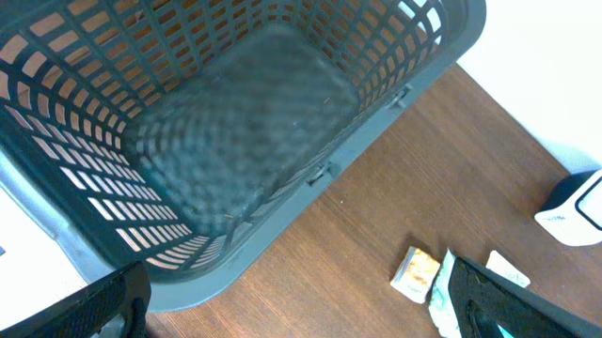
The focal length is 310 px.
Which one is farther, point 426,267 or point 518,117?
point 518,117

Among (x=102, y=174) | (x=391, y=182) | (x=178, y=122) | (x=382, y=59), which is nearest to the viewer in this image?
(x=102, y=174)

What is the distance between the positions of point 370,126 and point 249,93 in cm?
30.5

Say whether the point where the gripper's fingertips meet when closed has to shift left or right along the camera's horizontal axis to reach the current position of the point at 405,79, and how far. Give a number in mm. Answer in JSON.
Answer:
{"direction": "right", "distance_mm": 97}

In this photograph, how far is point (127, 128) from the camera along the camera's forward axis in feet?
1.505

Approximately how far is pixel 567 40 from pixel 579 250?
15.39 inches

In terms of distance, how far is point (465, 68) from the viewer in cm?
63.4

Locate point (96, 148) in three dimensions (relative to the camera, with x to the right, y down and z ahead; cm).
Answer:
(-24.7, -2.5, 36.5)

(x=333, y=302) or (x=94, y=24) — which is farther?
(x=333, y=302)

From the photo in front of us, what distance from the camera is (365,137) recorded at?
25.7 cm

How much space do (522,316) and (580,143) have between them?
69.2cm

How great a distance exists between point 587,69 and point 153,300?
663mm

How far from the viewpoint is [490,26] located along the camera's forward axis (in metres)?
0.541

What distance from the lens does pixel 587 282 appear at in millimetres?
568

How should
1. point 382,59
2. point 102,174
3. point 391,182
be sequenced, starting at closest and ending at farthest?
point 102,174
point 382,59
point 391,182

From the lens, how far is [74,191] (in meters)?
0.223

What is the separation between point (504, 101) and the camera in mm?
620

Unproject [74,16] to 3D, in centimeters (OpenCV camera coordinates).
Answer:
(-21.7, -14.7, 28.9)

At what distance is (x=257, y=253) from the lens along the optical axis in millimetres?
215

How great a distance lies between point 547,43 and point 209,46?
545 millimetres

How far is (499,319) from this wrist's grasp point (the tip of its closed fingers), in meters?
0.053

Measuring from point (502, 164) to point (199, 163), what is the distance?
22.30 inches

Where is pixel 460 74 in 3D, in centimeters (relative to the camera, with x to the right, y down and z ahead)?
(32.8, -19.8, 62.8)

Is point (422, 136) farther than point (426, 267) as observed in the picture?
Yes

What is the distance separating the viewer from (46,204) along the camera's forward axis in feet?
0.662

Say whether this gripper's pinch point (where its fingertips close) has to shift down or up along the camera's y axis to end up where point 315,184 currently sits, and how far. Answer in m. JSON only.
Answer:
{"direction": "up", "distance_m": 0.023}

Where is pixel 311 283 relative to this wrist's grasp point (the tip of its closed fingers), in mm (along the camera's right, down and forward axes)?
(17, 148, 395)
